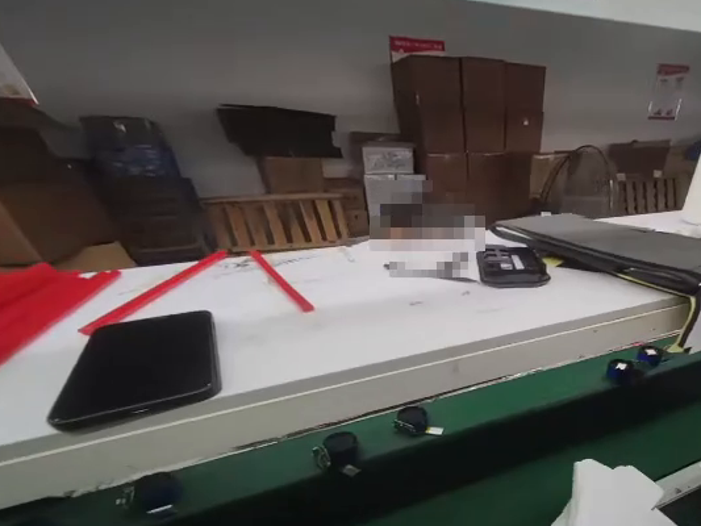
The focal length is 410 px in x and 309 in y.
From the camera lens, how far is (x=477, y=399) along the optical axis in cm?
78.3

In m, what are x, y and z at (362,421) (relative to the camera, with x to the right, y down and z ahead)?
(0.014, 0.393, 0.760)

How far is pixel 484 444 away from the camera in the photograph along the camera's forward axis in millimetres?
662

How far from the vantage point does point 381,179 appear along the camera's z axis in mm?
3574

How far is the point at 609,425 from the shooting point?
636mm

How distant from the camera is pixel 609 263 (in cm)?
38.8

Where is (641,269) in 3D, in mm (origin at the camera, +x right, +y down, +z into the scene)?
(274, -1, 348)

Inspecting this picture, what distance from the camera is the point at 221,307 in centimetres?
44.2

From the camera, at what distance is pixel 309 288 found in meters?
0.468

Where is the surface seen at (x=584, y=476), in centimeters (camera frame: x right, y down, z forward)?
(26.8, 33.4, 39.0)

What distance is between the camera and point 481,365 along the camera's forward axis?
0.877 m

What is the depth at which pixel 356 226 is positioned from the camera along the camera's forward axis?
3.711 m
